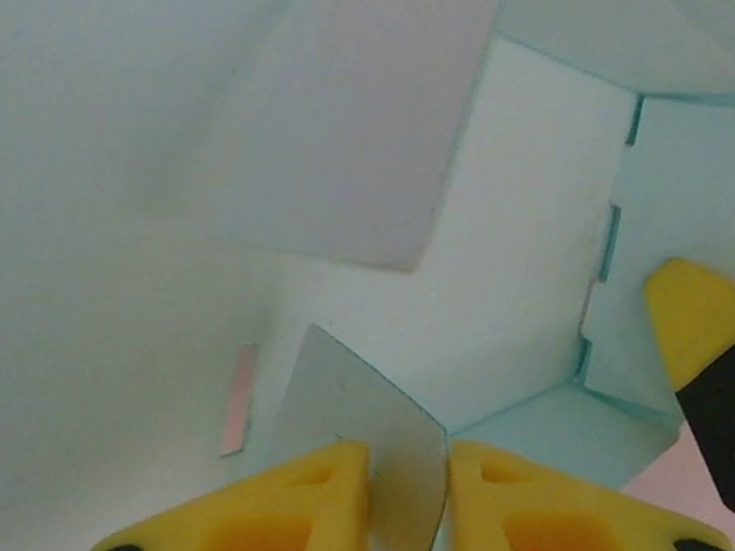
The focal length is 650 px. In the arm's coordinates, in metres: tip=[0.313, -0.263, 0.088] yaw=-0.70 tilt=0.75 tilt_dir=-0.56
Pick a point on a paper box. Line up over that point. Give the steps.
Paper box: at (80, 245)
Going straight down, the gripper lands at: (405, 474)
Gap right in the image ≈ -0.019 m
Gap up in the image ≈ 0.021 m
Image right, in the arm's axes = (cos(yaw), sin(yaw)) = (cos(-0.70), sin(-0.70)) = (0.765, -0.644)
Image up, in the arm's axes = (-sin(yaw), cos(yaw)) = (0.644, 0.765)
Move = gap right * image right + gap up * image up = -0.019 * (0.765, -0.644) + 0.021 * (0.644, 0.765) = (-0.001, 0.028) m
New position = tip + move = (0.313, -0.263) + (-0.001, 0.028) = (0.312, -0.235) m
Distance to move = sqrt((-0.001)^2 + 0.028^2) = 0.028 m
Lined up to begin with (within 0.02 m)? 0.028 >= 0.02, so no
